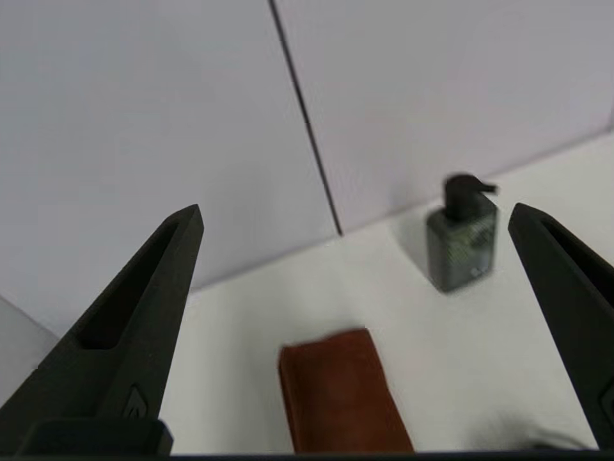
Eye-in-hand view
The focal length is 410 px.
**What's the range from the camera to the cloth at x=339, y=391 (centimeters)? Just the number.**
37.2

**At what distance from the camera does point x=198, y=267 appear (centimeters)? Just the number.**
52.8

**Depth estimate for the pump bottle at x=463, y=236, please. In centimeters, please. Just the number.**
38.5

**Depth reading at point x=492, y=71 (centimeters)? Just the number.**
44.8

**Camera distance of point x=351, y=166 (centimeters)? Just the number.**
48.4

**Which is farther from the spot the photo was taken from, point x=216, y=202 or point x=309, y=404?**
point x=216, y=202

